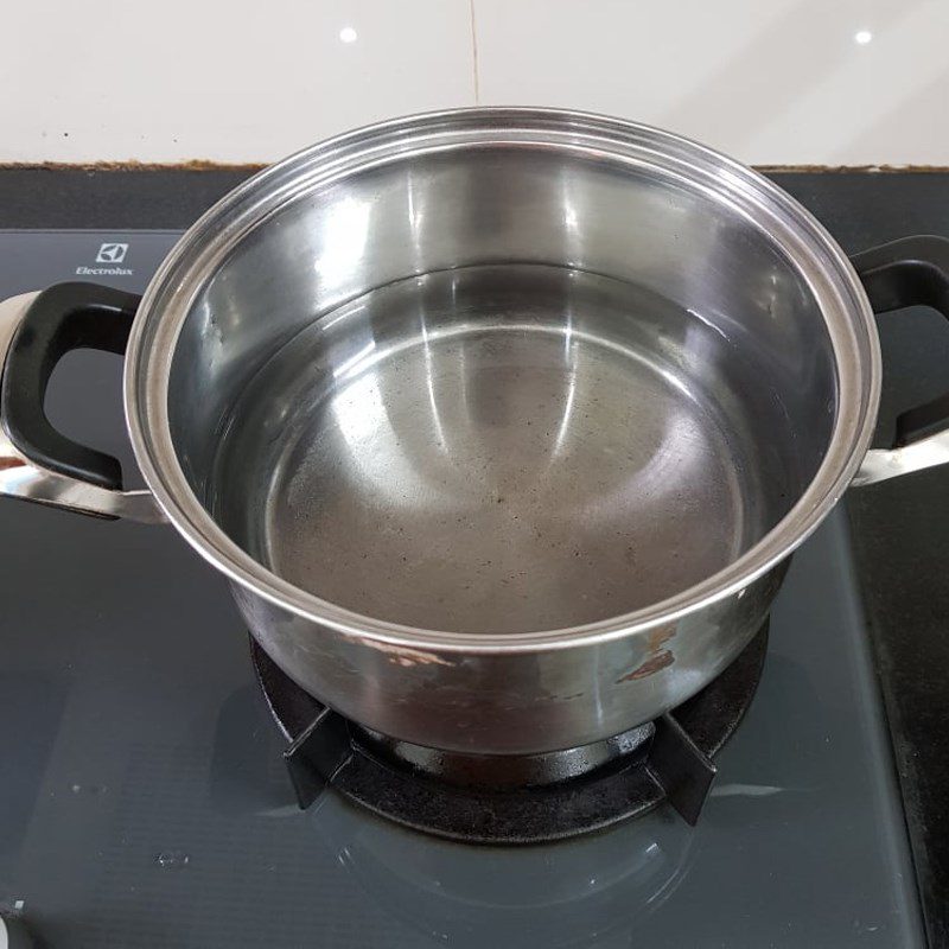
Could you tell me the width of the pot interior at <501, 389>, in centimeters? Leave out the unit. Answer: 18.6
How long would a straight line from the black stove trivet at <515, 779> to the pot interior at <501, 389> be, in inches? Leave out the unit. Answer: 7.1
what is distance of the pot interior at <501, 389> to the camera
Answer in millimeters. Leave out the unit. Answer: 643
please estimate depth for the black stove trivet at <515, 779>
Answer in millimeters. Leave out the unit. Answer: 523
